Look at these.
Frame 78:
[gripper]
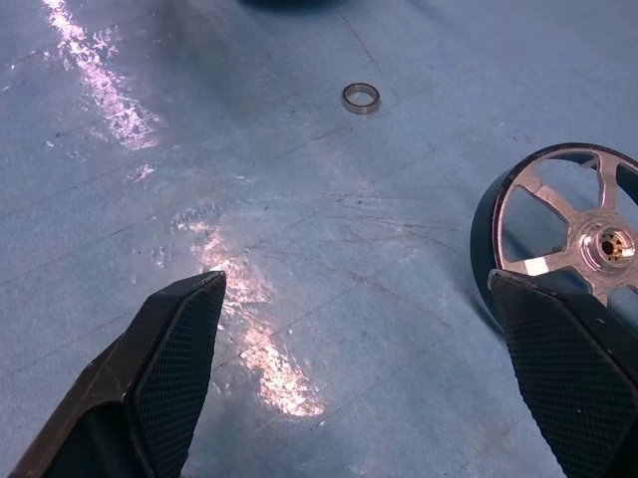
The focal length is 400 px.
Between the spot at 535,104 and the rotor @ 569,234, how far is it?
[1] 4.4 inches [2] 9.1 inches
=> [1]
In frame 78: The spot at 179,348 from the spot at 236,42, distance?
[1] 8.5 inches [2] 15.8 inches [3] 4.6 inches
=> [1]
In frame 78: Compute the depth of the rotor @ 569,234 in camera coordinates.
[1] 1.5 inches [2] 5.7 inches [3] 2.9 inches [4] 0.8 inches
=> [2]
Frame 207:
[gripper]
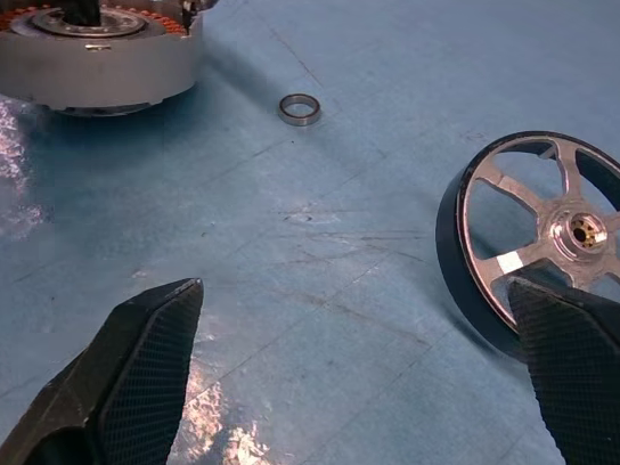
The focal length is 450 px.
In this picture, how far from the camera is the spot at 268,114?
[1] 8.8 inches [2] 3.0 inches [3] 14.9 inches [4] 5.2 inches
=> [1]
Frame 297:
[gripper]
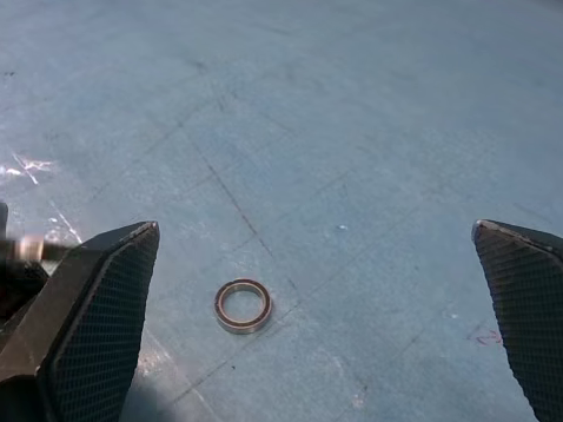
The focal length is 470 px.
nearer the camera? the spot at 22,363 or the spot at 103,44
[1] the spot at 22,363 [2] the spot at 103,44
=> [1]
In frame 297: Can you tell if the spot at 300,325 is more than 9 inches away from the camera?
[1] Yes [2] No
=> [2]
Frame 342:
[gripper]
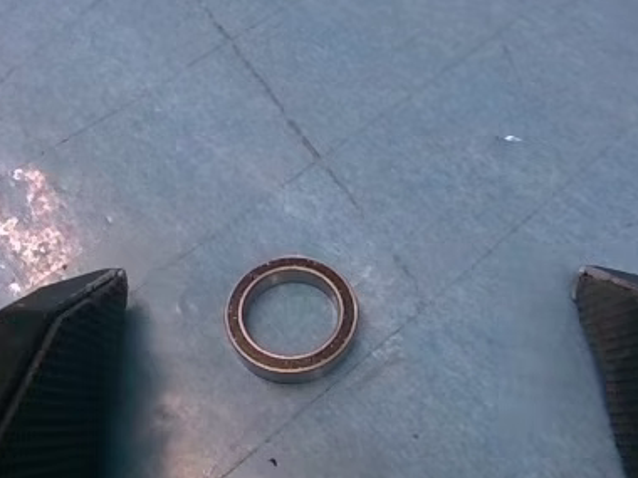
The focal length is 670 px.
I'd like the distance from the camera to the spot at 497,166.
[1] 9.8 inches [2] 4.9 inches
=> [2]
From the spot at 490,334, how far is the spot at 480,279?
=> 0.4 inches
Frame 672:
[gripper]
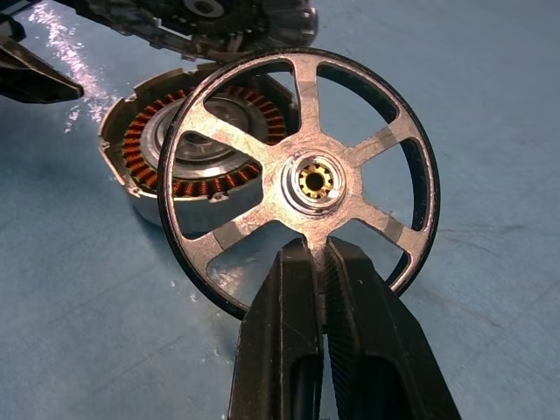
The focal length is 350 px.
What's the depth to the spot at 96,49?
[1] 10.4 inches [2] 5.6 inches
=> [1]
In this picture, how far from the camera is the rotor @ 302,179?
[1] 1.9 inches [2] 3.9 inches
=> [2]
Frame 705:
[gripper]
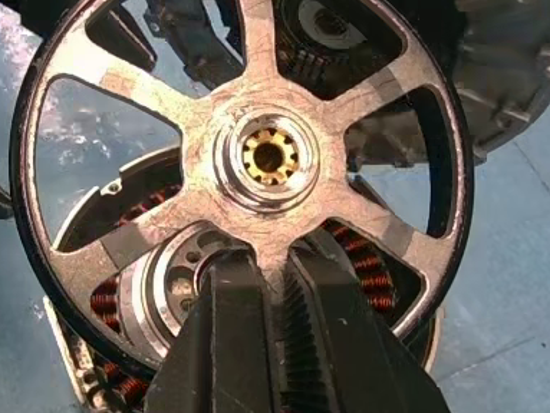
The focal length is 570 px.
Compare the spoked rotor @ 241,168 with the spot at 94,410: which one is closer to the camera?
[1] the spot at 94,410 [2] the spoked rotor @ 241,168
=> [2]
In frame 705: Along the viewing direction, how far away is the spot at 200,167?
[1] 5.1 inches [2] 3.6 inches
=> [2]
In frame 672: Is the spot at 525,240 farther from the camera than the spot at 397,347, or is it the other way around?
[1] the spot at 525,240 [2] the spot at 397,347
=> [1]
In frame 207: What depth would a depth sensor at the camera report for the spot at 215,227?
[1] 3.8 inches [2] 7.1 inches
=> [2]
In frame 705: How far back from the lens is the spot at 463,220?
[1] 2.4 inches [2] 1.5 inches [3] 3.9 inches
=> [3]
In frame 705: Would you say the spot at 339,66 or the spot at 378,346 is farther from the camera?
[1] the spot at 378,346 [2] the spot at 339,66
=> [2]
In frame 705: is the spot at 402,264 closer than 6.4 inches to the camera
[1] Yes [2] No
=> [1]
